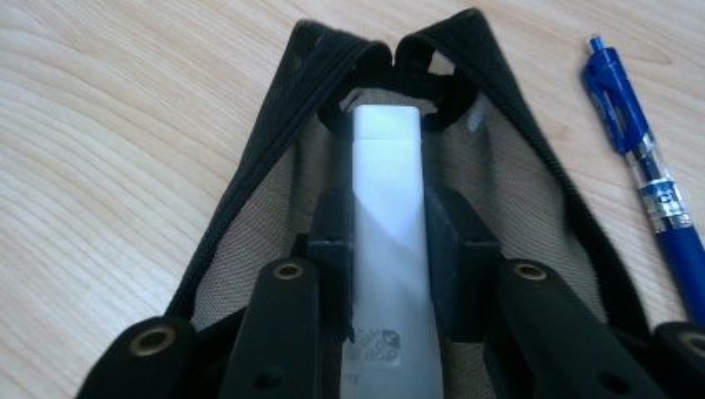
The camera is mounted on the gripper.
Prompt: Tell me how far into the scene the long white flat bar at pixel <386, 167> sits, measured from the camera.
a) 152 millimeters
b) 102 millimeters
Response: b

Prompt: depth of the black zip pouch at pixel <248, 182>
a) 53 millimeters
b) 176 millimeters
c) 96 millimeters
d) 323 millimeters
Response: c

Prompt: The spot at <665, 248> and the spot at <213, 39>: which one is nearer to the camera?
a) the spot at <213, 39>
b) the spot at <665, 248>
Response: b

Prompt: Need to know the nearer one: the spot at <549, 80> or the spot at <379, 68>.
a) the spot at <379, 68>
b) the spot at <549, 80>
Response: a

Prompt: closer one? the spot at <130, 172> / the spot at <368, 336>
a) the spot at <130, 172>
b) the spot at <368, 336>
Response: b

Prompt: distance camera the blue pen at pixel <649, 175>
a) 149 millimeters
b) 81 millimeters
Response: a

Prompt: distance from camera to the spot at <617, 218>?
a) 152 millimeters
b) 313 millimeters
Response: a

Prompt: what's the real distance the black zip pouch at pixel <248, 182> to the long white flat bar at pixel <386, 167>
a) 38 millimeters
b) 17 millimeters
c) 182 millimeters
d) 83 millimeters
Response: a

